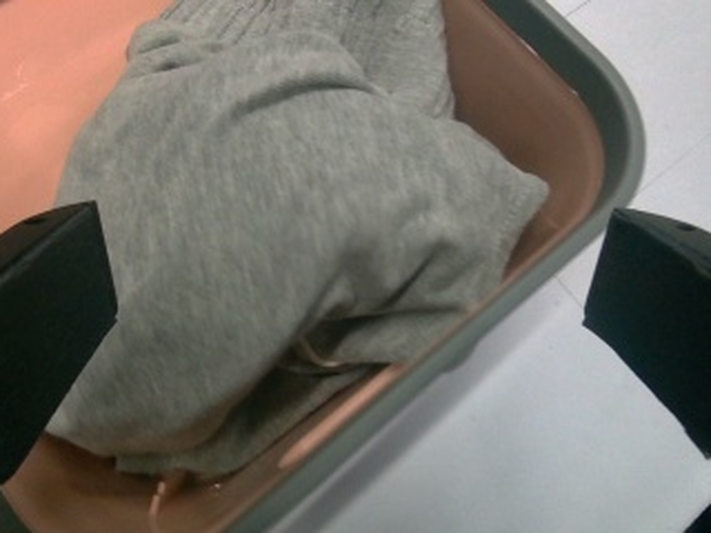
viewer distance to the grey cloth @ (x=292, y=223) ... 11.0 centimeters
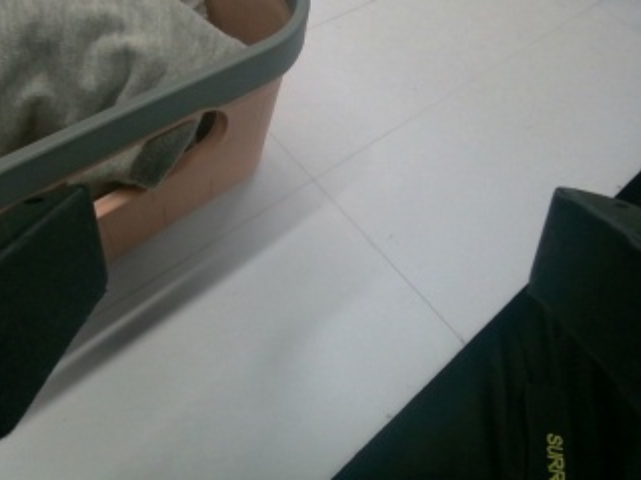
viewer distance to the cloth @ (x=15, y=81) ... 11.7 centimeters
